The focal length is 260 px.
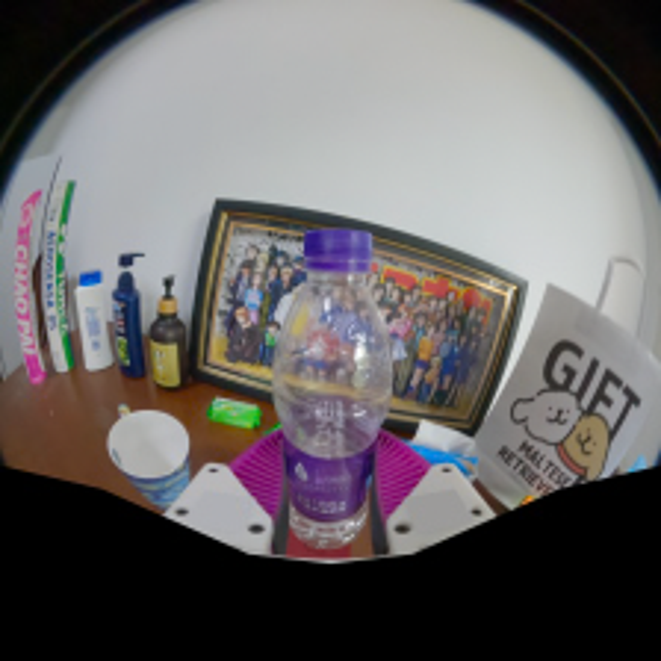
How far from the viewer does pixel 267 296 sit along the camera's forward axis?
430mm

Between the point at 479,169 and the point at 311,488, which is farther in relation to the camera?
the point at 479,169

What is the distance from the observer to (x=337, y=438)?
3.80 inches

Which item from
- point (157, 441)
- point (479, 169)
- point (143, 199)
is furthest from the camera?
point (143, 199)

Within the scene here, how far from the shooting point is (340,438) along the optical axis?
0.097 metres

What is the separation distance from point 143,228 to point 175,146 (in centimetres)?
21.4

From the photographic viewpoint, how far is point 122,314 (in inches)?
13.28

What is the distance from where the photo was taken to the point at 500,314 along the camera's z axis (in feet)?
1.408

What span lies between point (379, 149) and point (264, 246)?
0.287 meters

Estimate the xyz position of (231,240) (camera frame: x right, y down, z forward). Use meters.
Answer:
(-0.178, -0.157, 0.413)

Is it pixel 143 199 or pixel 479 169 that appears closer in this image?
pixel 479 169

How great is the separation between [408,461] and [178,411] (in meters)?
0.405

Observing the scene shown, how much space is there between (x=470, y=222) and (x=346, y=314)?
1.562 feet

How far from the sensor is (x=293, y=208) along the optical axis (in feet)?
1.249

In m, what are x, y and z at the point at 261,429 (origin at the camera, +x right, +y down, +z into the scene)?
(-0.117, 0.165, 0.391)

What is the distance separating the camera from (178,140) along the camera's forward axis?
0.383 metres

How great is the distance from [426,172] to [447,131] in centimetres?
12.5

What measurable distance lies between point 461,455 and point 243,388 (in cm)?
38.4

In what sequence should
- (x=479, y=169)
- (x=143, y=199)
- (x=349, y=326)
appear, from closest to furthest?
(x=349, y=326), (x=479, y=169), (x=143, y=199)

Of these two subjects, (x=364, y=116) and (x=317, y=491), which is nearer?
(x=317, y=491)

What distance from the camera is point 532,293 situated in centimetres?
45.9

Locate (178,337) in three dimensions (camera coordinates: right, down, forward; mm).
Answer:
(-257, 15, 376)

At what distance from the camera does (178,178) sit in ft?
1.367
